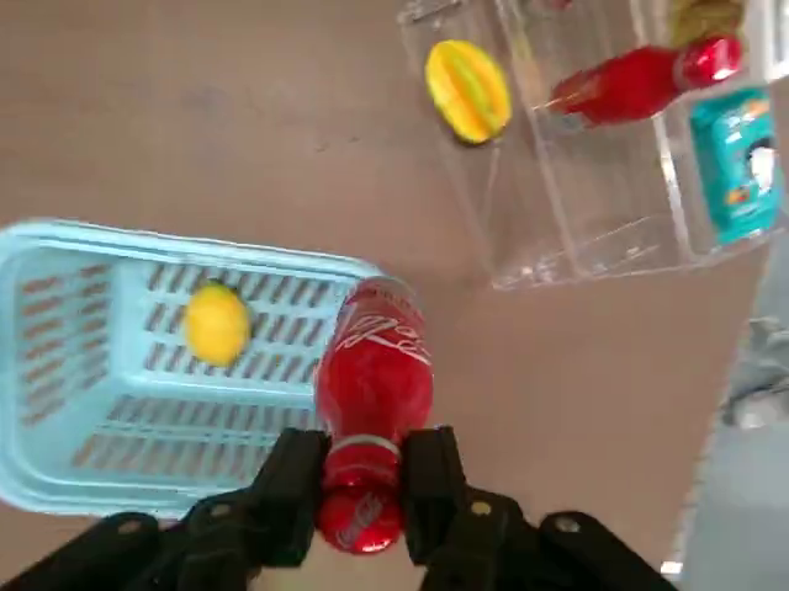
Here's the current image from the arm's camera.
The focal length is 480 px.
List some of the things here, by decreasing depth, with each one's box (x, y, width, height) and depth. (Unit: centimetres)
clear plastic organizer tray: [398, 0, 375, 288]; 55.7 cm
light blue plastic basket: [0, 222, 380, 295]; 48.7 cm
yellow lemon: [185, 283, 65, 83]; 48.2 cm
yellow lemon: [425, 39, 87, 105]; 45.5 cm
teal snack bag: [690, 89, 94, 155]; 37.3 cm

